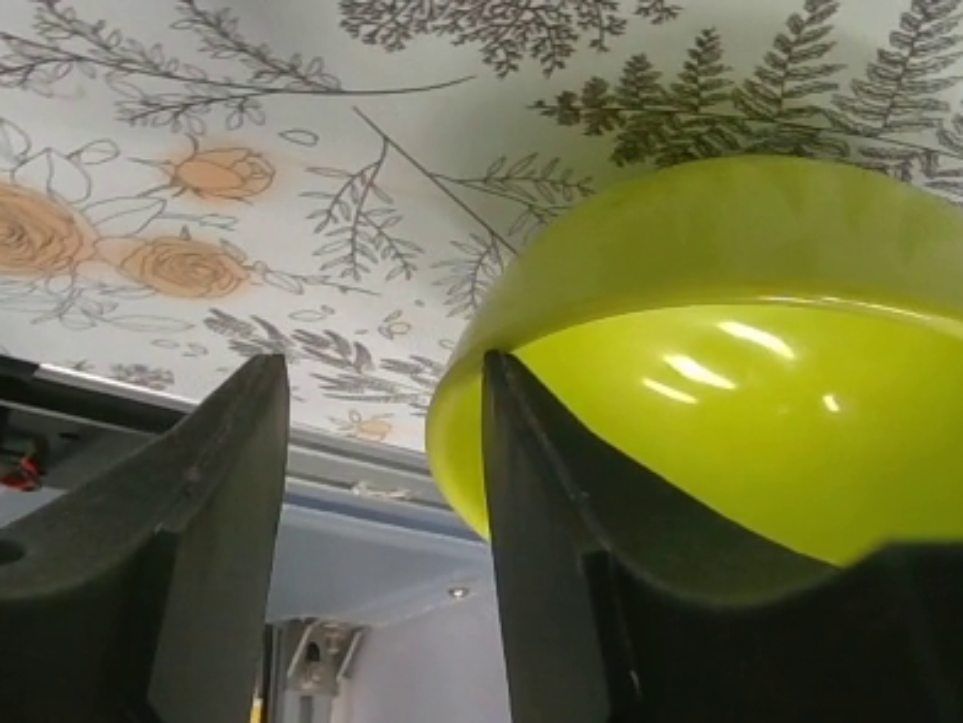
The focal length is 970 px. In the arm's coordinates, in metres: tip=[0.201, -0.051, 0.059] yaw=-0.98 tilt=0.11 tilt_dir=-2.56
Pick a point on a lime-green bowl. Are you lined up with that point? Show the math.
Lime-green bowl: at (809, 387)
Spot straight below the gripper: (385, 119)
Gap right in the image ≈ 0.082 m
Gap up in the image ≈ -0.036 m
Image right, in the arm's axes = (cos(yaw), sin(yaw)) = (cos(-0.98), sin(-0.98)) = (0.557, -0.830)
Image up, in the arm's axes = (-sin(yaw), cos(yaw)) = (0.830, 0.557)
Move = gap right × image right + gap up × image up = 0.082 × (0.557, -0.830) + (-0.036) × (0.830, 0.557) = (0.016, -0.088) m
New position = tip + move = (0.201, -0.051) + (0.016, -0.088) = (0.217, -0.139) m
Length of the move = √(0.016² + (-0.088)²) = 0.089 m
Lined up (within 0.02 m)? 0.089 ≥ 0.02, so no
